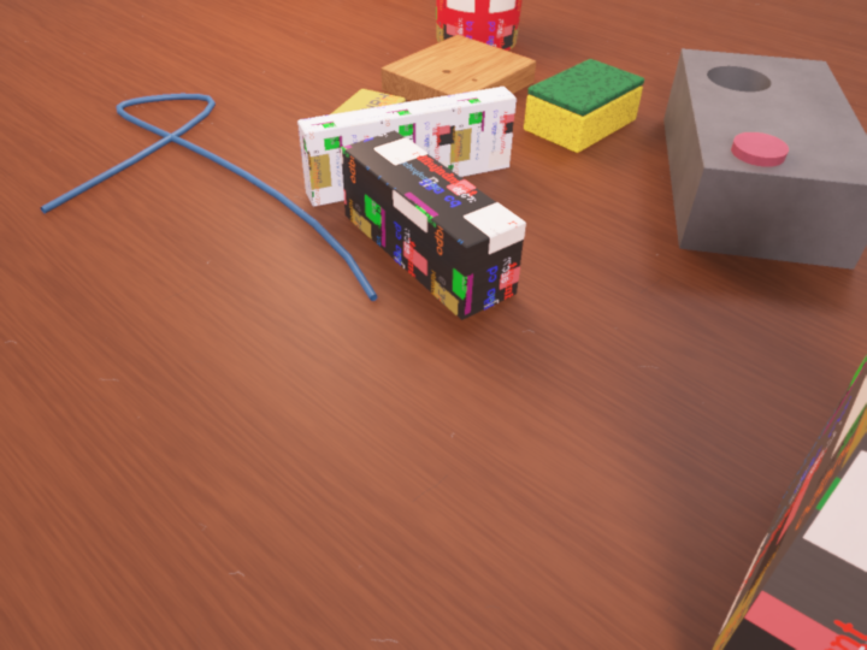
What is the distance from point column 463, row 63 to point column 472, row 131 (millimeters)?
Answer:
159
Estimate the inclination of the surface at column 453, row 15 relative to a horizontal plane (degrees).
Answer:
88
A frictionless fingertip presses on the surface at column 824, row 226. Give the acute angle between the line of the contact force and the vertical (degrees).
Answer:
90
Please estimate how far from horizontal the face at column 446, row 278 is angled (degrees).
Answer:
90
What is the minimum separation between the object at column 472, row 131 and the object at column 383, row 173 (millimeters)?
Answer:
9
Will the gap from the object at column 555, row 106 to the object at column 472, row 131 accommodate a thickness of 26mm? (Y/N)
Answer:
Y
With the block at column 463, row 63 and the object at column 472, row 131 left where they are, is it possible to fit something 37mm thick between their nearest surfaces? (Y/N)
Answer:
Y
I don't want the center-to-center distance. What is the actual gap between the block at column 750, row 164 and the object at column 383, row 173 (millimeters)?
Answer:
122
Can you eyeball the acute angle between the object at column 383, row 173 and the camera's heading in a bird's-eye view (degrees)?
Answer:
37
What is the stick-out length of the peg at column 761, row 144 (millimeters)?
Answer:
6
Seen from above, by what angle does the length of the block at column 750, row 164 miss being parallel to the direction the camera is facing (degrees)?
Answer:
9
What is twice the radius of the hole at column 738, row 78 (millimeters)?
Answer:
46
